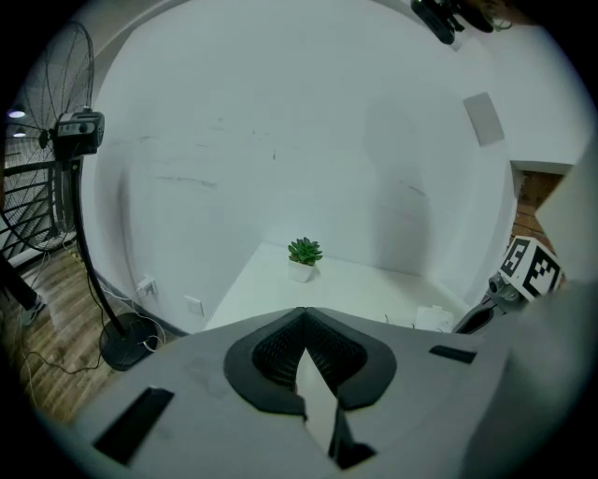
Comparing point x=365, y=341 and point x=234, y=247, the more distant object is point x=234, y=247.
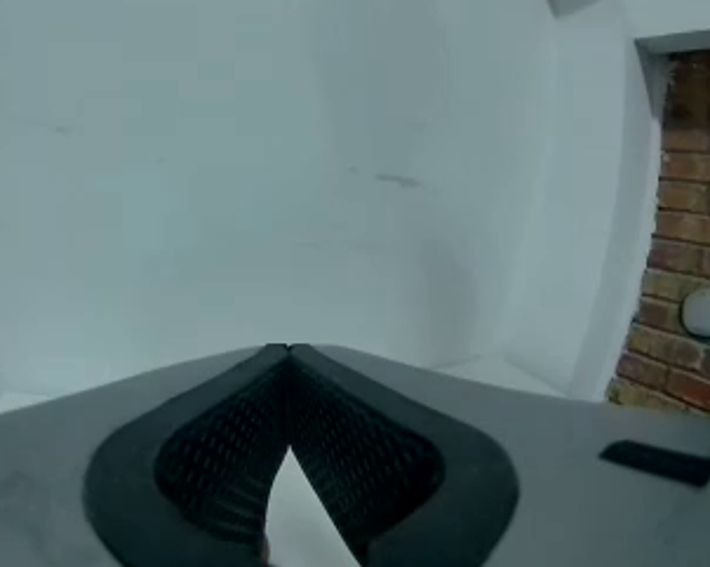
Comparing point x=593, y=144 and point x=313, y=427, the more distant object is point x=593, y=144.
